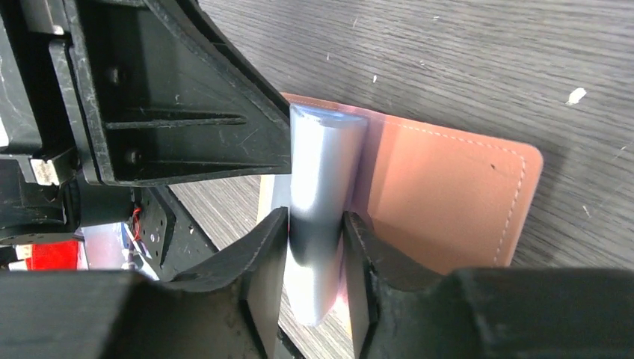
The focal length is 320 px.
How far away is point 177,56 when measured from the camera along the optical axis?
0.11 meters

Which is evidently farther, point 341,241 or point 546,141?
point 341,241

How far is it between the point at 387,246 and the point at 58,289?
3.22 inches

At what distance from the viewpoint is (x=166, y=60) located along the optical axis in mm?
114

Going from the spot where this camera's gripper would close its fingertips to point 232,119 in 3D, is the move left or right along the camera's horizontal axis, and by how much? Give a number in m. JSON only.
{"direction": "left", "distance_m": 0.031}

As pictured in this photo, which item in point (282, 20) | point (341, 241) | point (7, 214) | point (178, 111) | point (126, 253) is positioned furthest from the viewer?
point (126, 253)

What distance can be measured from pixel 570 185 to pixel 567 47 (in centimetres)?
4.6

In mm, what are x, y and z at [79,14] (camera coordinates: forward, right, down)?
(93, -70, -48)

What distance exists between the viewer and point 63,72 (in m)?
0.10

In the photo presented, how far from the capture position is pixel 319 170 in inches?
4.83

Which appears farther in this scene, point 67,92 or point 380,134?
point 380,134

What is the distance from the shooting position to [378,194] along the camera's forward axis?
140mm

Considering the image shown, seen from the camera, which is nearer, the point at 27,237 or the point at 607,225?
the point at 607,225

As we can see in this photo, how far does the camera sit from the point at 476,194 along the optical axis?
11.5 centimetres

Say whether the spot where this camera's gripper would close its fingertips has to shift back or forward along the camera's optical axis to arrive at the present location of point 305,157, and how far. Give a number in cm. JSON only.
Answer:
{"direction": "back", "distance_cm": 2.7}

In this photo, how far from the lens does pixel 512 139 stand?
0.388 feet

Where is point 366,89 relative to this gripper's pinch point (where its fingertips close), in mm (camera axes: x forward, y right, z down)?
(12, 27, -62)

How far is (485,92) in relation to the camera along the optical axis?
124 millimetres

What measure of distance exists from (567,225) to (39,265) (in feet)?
2.78

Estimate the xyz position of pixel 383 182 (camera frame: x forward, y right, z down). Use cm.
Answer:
(13.8, 2.7, 0.1)

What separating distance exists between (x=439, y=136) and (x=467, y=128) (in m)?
0.02

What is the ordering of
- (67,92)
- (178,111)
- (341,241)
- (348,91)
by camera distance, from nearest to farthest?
1. (67,92)
2. (178,111)
3. (341,241)
4. (348,91)

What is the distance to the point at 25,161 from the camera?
101mm

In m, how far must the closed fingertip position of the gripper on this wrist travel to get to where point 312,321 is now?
0.05

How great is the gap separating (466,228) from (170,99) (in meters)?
0.12

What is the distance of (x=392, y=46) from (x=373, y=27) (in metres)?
0.02

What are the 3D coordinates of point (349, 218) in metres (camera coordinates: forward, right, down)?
(0.129, 0.012, 0.015)
